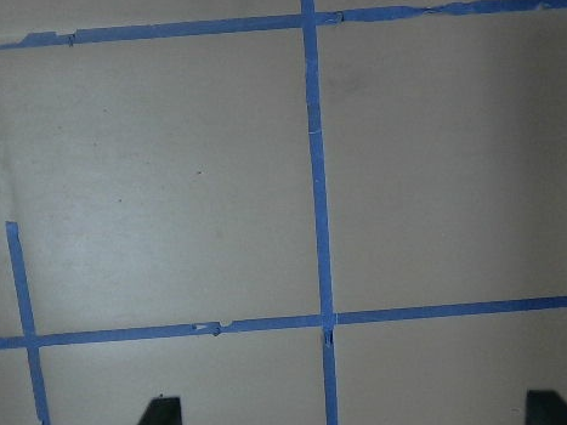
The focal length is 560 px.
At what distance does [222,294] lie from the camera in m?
0.469

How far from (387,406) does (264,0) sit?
0.348 m

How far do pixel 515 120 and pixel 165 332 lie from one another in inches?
13.02

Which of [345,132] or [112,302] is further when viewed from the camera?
[112,302]

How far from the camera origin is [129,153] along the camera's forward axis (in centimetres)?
44.7

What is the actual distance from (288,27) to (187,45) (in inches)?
3.05

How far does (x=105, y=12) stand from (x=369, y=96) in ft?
0.686

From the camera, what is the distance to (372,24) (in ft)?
1.390

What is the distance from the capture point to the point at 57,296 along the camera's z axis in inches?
18.56

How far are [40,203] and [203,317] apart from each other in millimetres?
158

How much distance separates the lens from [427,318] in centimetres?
46.9

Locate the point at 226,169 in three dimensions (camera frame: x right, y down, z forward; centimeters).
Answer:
(-4.5, -3.4, 44.8)

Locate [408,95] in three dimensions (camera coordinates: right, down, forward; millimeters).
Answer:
(97, -91, 434)

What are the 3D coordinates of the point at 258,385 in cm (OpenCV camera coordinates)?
(-2.1, 14.7, 48.4)

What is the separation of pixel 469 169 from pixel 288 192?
0.477 ft

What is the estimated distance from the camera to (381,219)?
45.3 centimetres

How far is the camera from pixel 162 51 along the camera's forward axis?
1.415 feet

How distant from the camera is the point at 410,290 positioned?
0.465 m

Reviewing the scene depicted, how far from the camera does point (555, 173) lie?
1.453 ft
